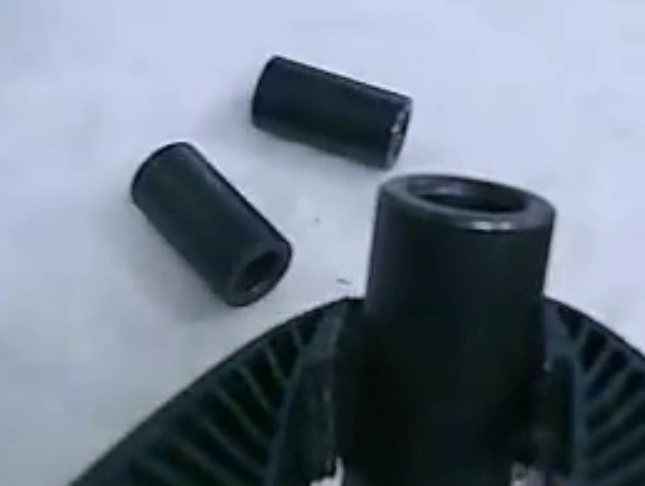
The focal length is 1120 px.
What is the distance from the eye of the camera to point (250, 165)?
0.257m

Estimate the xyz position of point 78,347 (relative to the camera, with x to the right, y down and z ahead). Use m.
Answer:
(-0.047, 0.020, 0.229)

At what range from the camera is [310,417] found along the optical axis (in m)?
0.116

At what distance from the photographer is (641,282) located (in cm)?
24.2

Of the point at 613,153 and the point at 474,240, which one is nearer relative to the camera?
the point at 474,240

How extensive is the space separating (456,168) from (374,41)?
0.045 meters

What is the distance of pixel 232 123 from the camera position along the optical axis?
10.41 inches

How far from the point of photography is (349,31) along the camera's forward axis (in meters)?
0.284

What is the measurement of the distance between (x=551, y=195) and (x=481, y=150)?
0.066 feet

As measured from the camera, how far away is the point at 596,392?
0.363 feet

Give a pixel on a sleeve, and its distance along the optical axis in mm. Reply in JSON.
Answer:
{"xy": [451, 245], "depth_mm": 116}

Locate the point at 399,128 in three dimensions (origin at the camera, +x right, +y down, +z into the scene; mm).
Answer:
(17, -25, 248)

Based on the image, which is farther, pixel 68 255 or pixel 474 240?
pixel 68 255

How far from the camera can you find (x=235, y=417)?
0.359 feet

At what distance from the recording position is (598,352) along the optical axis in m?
0.119

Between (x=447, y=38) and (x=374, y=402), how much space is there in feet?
0.583

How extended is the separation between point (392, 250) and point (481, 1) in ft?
0.618
